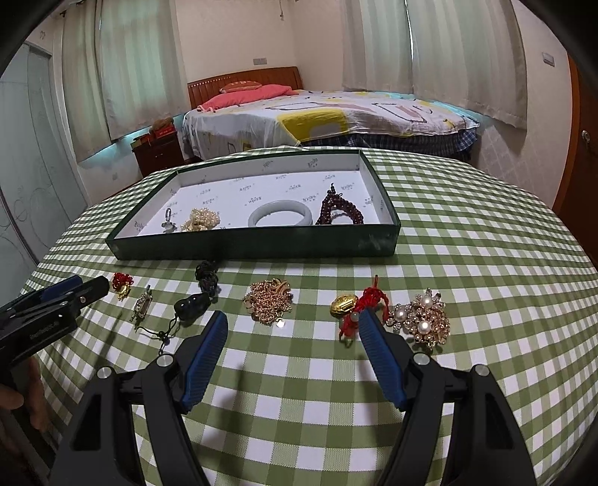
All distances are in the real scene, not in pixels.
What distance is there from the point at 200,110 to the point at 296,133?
1.846 meters

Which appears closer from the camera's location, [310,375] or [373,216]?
[310,375]

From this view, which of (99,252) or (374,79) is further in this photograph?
(374,79)

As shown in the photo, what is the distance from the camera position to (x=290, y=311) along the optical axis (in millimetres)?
164

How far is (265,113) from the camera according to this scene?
0.602 m

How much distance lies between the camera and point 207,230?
0.626 ft

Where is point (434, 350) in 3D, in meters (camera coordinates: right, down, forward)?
(0.096, 0.063, 0.123)

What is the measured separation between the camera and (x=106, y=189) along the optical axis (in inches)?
72.14

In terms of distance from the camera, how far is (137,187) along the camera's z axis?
1.499 feet

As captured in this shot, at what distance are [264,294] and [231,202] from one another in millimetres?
179

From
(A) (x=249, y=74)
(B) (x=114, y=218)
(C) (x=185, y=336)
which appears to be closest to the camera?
(C) (x=185, y=336)

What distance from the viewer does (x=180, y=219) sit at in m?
0.289

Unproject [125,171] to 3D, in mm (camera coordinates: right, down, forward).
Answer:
(-1804, -928, 1868)

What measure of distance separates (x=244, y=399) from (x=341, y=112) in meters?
0.698

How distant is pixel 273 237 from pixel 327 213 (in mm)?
74

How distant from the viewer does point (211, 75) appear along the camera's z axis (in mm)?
1798

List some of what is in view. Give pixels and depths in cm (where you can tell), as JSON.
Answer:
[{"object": "black gourd pendant", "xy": [192, 304], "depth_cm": 16.3}, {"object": "pearl brooch", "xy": [422, 316], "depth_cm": 13.3}, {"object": "crystal clip", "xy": [142, 306], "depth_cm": 17.2}, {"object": "dark green box", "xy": [254, 246], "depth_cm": 19.9}, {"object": "pale jade bangle", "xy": [280, 217]}]

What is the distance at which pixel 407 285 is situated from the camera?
0.167 m
